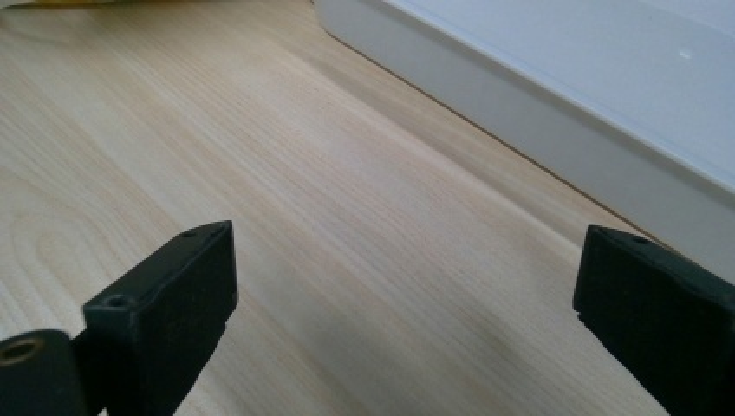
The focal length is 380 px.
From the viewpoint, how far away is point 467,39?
0.12m

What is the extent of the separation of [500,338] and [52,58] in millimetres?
225

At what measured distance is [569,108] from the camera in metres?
0.12

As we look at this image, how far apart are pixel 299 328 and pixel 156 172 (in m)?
0.08

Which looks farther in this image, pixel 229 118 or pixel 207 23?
pixel 207 23

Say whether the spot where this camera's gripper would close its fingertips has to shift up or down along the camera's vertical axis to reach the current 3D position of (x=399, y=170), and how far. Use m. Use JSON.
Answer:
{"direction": "up", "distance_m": 0.021}

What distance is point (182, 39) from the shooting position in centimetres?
17.9

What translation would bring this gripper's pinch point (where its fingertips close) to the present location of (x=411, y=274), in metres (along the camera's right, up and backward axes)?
(0.006, -0.016, -0.016)

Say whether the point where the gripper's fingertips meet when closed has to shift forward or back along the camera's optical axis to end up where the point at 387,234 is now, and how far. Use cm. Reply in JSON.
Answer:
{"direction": "forward", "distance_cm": 2.2}

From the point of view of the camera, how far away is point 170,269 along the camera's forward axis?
0.213 feet

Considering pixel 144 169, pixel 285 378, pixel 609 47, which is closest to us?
pixel 285 378

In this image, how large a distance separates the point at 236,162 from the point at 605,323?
0.13 meters

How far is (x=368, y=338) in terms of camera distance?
119 mm

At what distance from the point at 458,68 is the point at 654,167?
0.07 meters

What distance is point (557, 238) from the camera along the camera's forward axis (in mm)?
134

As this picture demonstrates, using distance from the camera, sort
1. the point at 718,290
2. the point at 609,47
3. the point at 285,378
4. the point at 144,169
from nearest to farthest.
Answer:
1. the point at 718,290
2. the point at 285,378
3. the point at 144,169
4. the point at 609,47

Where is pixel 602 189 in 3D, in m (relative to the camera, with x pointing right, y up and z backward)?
(0.083, 0.006, -0.132)

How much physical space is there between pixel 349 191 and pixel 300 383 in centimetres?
6.7

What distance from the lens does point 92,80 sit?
0.17m

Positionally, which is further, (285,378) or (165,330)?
(285,378)

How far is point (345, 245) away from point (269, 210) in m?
0.03

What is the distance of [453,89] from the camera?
14.7cm

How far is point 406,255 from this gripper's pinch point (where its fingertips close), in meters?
0.02

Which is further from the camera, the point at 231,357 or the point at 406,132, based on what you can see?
the point at 406,132

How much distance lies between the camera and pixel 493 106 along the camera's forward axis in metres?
0.14

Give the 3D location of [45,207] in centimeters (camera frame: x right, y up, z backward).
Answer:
(-12.0, 0.0, -13.9)

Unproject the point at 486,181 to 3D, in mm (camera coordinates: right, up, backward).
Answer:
(46, 10, -144)
